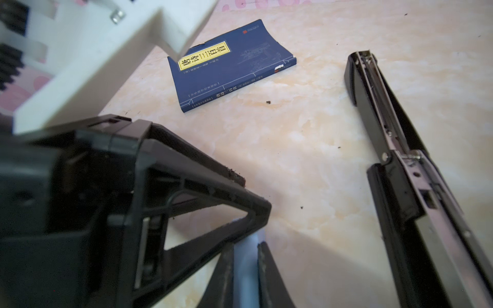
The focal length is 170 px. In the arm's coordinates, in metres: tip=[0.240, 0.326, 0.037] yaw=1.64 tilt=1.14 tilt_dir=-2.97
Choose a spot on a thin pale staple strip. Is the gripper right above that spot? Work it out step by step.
Thin pale staple strip: pixel (245, 275)
Going straight down, the gripper lands at: (243, 253)
Gap right in the image ≈ 0.002 m
Gap up in the image ≈ -0.010 m
Image right, in the arm's axes = (cos(yaw), sin(yaw)) = (cos(1.64), sin(1.64)) = (-0.069, 0.998)
Image up, in the arm's axes = (-sin(yaw), cos(yaw)) = (-0.998, -0.069)
Move = gap right × image right + gap up × image up = 0.002 × (-0.069, 0.998) + (-0.010) × (-0.998, -0.069) = (0.010, 0.003) m
New position = tip + move = (0.240, 0.326) + (0.010, 0.003) = (0.250, 0.329) m
Length of the move = √(0.010² + 0.003²) = 0.010 m
Lined up (within 0.02 m)? 0.010 < 0.02, so yes
